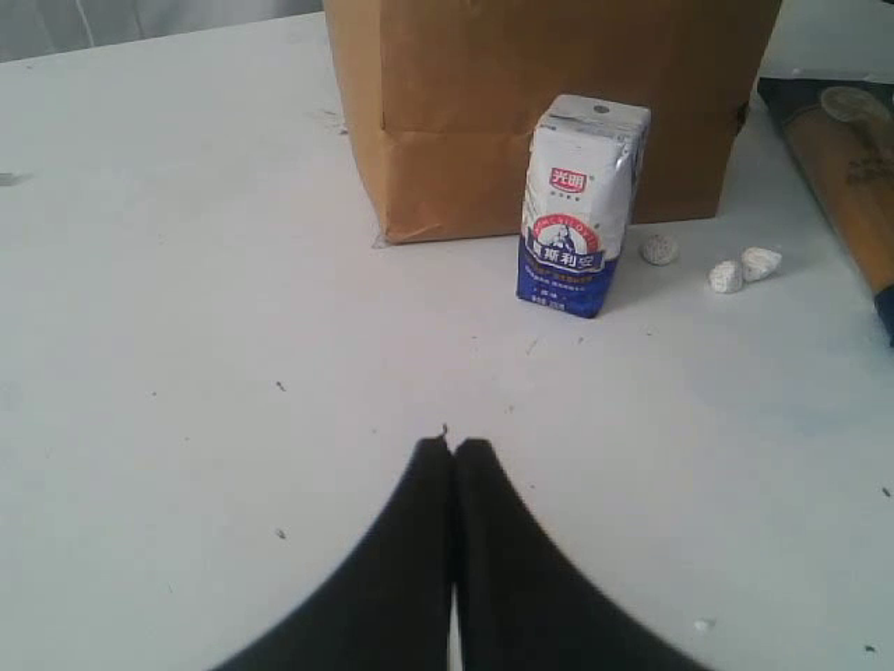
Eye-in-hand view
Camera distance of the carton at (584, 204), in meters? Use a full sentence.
The estimated depth of the carton at (584, 204) from the camera is 0.318m.
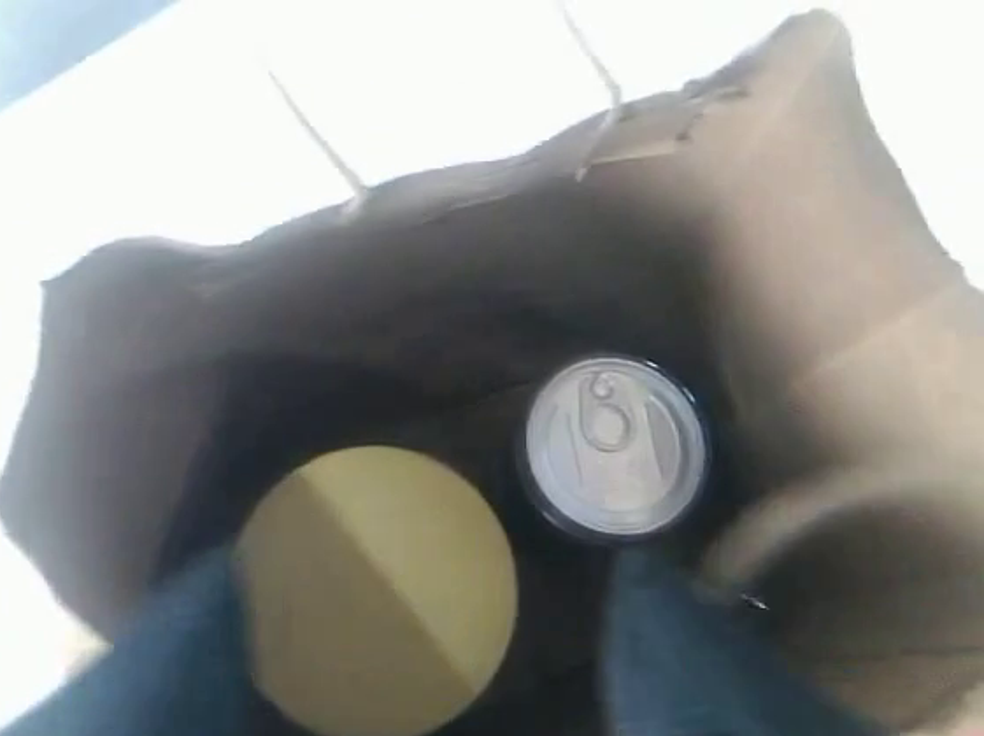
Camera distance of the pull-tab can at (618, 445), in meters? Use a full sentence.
The estimated depth of the pull-tab can at (618, 445) from the camera is 0.326m.
